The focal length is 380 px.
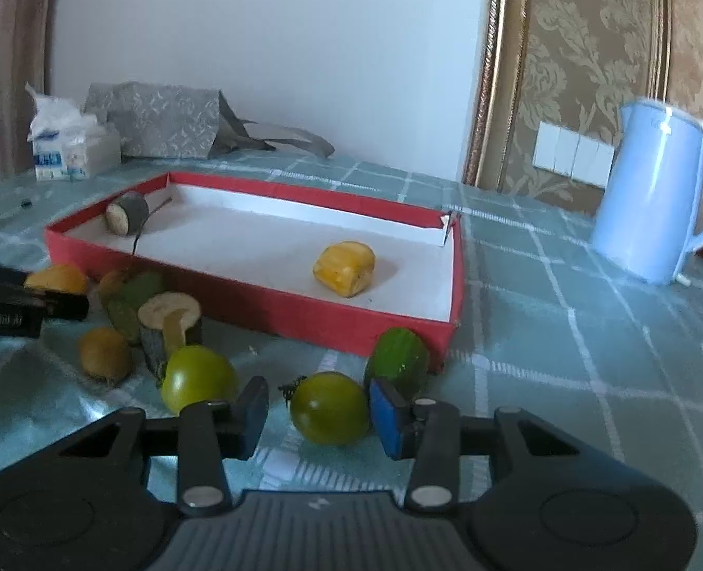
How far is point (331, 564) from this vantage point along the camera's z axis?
0.137ft

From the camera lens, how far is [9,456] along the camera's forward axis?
11.4 cm

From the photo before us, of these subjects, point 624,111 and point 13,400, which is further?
point 624,111

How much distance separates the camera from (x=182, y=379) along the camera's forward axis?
0.152 metres

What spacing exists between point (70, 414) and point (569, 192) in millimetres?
833

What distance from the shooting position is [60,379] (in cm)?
16.4

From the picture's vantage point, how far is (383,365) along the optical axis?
7.20 inches

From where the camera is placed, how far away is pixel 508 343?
0.256m

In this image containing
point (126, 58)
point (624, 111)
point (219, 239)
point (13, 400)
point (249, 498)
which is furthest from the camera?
point (126, 58)

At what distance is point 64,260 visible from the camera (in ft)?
0.814

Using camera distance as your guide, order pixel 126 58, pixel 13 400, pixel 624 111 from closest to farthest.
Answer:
1. pixel 13 400
2. pixel 624 111
3. pixel 126 58

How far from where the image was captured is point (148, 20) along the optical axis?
2.437 ft

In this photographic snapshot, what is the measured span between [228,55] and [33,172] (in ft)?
1.697

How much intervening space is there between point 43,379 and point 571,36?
0.890 meters

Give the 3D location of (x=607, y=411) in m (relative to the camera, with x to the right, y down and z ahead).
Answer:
(0.167, 0.079, 0.203)

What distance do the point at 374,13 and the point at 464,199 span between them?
0.479 metres

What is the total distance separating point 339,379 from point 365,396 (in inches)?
0.54

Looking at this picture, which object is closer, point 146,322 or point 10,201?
point 146,322

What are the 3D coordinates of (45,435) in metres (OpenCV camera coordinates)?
(-0.143, 0.072, 0.132)

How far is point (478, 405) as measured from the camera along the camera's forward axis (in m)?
0.200

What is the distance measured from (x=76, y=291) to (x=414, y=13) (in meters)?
0.803

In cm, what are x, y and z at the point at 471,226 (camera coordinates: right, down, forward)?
(14.8, -7.2, 45.9)

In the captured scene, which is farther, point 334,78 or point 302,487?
point 334,78
